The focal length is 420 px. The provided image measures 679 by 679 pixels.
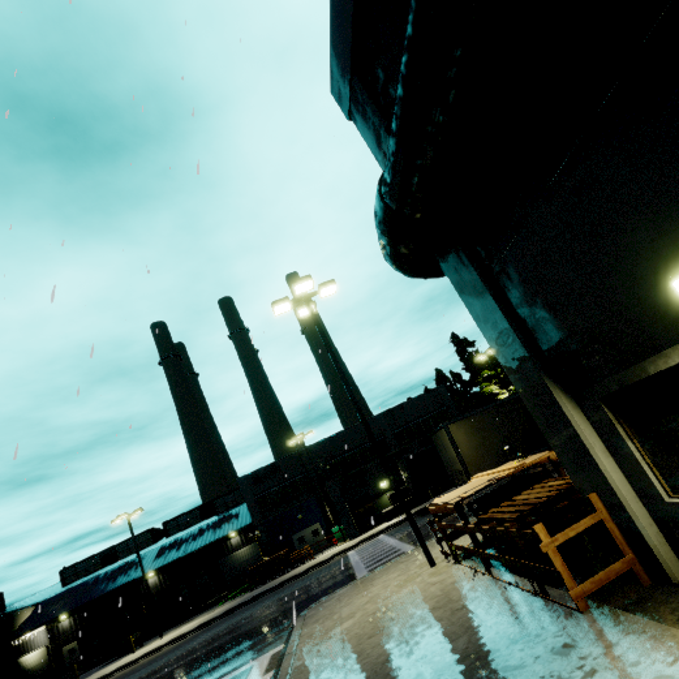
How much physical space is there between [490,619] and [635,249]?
6.06 metres

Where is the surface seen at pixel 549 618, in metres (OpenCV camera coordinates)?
(3.03, 4.02, 5.62)

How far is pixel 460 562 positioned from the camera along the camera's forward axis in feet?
32.9

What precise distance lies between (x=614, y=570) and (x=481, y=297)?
4.46 m

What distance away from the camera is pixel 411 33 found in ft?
14.5

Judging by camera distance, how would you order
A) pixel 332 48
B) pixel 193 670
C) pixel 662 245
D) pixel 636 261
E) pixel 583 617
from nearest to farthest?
1. pixel 662 245
2. pixel 636 261
3. pixel 583 617
4. pixel 332 48
5. pixel 193 670

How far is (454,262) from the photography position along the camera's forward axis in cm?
746

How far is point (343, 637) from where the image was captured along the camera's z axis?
9.49 m

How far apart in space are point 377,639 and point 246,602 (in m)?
24.6

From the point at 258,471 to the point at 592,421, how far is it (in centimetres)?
4204

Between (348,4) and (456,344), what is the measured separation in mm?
39771

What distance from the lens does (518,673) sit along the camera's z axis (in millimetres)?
4737

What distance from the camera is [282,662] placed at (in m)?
10.8

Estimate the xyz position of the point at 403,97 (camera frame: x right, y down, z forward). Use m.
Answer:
(0.77, -2.82, 5.00)

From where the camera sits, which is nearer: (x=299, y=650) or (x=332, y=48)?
(x=332, y=48)

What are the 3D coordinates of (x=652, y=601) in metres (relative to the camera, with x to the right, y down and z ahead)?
(4.08, 3.42, 5.03)

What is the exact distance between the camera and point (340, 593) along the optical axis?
14724mm

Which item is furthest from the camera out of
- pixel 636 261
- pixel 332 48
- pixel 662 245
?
pixel 332 48

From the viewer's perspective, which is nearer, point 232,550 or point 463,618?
point 463,618

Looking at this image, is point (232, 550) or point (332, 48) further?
point (232, 550)

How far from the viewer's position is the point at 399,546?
67.0ft

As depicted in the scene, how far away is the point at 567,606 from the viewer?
18.4 feet

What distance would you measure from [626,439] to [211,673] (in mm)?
15559
